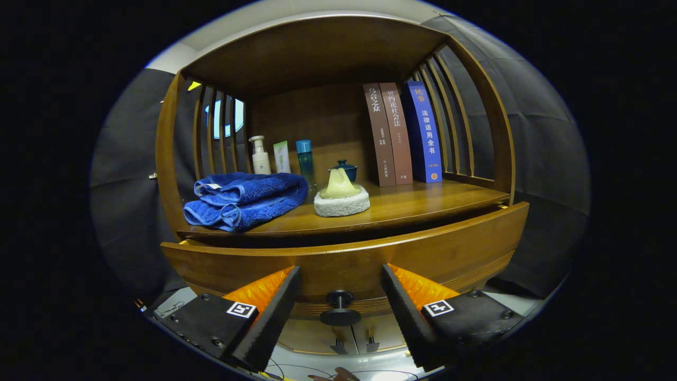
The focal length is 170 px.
Range to the countertop at (423, 203)?
A: 433mm
B: 208mm
C: 300mm
D: 625mm

B

Range to the small dark lidded pot at (353, 172)?
A: 396mm
B: 204mm

A

Range to the folded blue towel at (246, 198)?
A: 299mm
B: 139mm
C: 204mm
D: 94mm

C

Range to the surface at (280, 273)?
A: 200mm
B: 119mm

B

Range to the surface at (405, 251)?
A: 251mm
B: 130mm

B

Range to the surface at (227, 255)?
A: 129mm
B: 225mm

A

